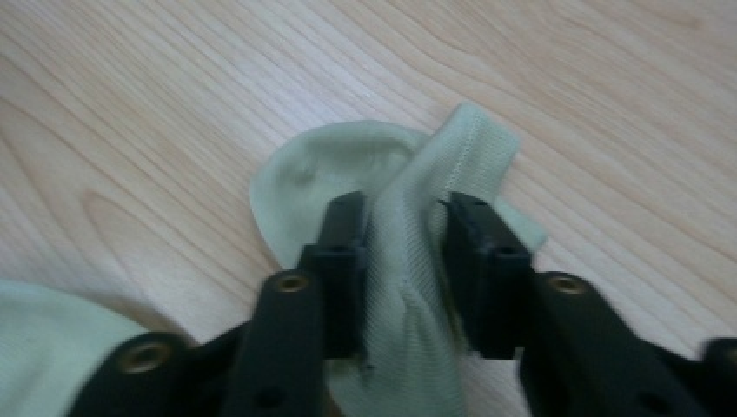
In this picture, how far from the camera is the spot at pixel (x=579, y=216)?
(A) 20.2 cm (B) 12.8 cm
(B) 12.8 cm
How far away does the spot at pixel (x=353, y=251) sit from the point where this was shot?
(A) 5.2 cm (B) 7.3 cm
(B) 7.3 cm
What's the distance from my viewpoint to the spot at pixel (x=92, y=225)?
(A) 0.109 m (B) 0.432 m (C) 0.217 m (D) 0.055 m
(A) 0.109 m
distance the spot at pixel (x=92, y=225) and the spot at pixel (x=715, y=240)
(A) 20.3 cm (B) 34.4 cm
(A) 20.3 cm
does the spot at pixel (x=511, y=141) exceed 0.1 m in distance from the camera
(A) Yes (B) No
(A) Yes
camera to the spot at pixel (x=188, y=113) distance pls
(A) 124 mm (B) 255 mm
(A) 124 mm
